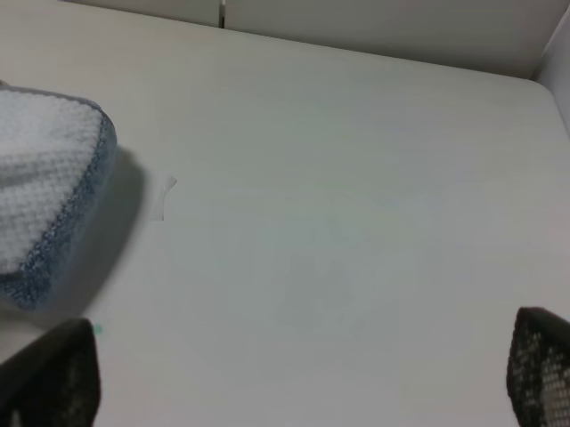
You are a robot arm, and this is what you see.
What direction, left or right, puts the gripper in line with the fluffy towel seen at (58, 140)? left
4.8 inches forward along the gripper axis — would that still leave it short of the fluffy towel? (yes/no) yes
